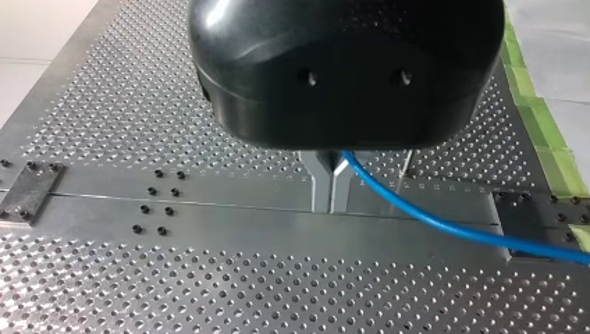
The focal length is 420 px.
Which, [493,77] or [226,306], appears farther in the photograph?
[493,77]

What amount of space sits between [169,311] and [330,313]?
17.2 cm

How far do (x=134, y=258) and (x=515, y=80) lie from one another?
0.667 meters

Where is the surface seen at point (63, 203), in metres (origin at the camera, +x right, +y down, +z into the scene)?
(-0.300, 0.030, 0.539)

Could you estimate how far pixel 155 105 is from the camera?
0.670 metres

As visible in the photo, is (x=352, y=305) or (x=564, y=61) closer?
(x=352, y=305)

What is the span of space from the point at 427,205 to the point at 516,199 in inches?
4.61

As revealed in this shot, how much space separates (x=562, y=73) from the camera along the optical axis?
2.494 feet

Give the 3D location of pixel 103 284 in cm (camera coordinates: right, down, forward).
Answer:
(-21.7, 11.5, 46.9)

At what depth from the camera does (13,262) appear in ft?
1.590

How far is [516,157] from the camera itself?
61.1cm

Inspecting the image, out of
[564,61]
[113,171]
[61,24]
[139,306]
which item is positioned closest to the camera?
[139,306]

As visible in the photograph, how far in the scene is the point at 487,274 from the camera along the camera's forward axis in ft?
1.598

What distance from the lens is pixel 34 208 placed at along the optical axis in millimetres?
527

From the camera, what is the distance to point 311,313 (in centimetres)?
45.3

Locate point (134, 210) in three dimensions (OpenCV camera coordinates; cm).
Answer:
(-20.9, 3.9, 53.5)

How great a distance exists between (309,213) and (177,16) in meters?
0.546

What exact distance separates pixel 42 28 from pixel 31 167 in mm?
1475

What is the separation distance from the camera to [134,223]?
522 millimetres

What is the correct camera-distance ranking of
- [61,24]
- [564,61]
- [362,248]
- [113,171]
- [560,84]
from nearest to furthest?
1. [362,248]
2. [113,171]
3. [560,84]
4. [564,61]
5. [61,24]

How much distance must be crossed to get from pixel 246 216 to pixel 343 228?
0.122 metres

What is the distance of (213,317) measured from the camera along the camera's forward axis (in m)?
0.447

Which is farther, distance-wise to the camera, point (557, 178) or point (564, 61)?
point (564, 61)
